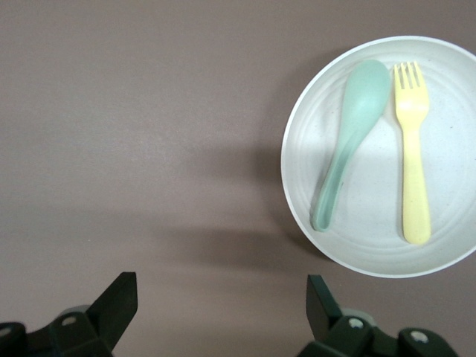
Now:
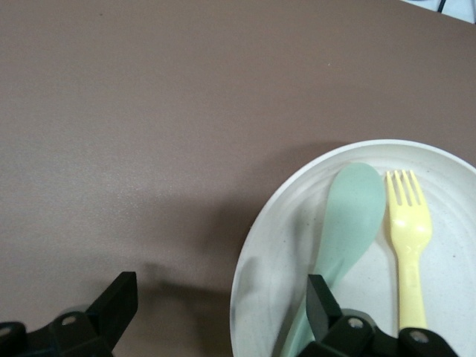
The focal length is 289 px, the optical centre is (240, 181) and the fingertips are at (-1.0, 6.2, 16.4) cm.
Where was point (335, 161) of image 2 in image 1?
[350, 61]
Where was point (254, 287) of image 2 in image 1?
[296, 158]
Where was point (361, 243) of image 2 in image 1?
[370, 118]
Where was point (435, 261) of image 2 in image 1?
[434, 132]
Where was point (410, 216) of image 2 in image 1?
[411, 97]
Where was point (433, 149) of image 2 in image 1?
[432, 39]
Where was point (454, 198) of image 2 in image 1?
[453, 80]
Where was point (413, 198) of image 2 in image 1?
[414, 83]
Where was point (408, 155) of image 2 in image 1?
[411, 47]
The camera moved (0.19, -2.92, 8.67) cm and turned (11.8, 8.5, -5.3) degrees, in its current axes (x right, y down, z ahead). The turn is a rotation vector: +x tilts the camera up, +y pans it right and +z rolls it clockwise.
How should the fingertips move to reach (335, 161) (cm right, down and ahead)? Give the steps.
In image 1: (350, 61)
Lens distortion: small
Corrected for the turn = (350, 61) rotated by (-11.8, -8.5, 5.3) degrees = (305, 137)
Disparity in x = 305 − 335 = -30 px
Pixels from centre = 305 − 240 = 65 px
Depth = (focal length × move right − pixels from centre × move ahead) / disparity = (289 × 0.19 − 65 × 8.67) / (-30) = (54.91 − 563.55) / (-30) = -508.64 / (-30) = 17.0 cm
Right of the camera = (x − centre x) × depth / focal length = (335 − 240) × 17.0 / 289 = 5.6 cm
Down from the camera = (y − centre y) × depth / focal length = (161 − 181) × 17.0 / 289 = -1.2 cm
Offset = (right, down, depth) − fingertips = (5.6, -1.2, 17.0) − (-1.0, 6.2, 16.4) = (6.6, -7.4, 0.6) cm
Would the fingertips close on that exact spot? no
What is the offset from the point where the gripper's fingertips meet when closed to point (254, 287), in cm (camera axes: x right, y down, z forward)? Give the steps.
In image 1: (296, 158)
Lens distortion: small
Corrected for the turn = (296, 158) rotated by (-11.8, -8.5, 5.3) degrees = (252, 221)
Disparity in y = 221 − 287 = -66 px
Pixels from centre = 221 − 181 = 40 px
Depth = (focal length × move down − pixels from centre × move ahead) / disparity = (289 × (-2.92) − 40 × 8.67) / (-66) = (-843.88 − 346.8) / (-66) = -1190.68 / (-66) = 18.0 cm
Right of the camera = (x − centre x) × depth / focal length = (254 − 240) × 18.0 / 289 = 0.9 cm
Down from the camera = (y − centre y) × depth / focal length = (287 − 181) × 18.0 / 289 = 6.6 cm
Offset = (right, down, depth) − fingertips = (0.9, 6.6, 18.0) − (-1.0, 6.2, 16.4) = (1.9, 0.4, 1.6) cm
Would the fingertips close on that exact spot? no
